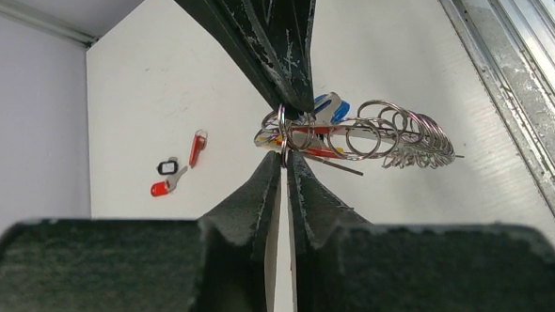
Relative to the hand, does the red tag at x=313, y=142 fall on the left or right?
right

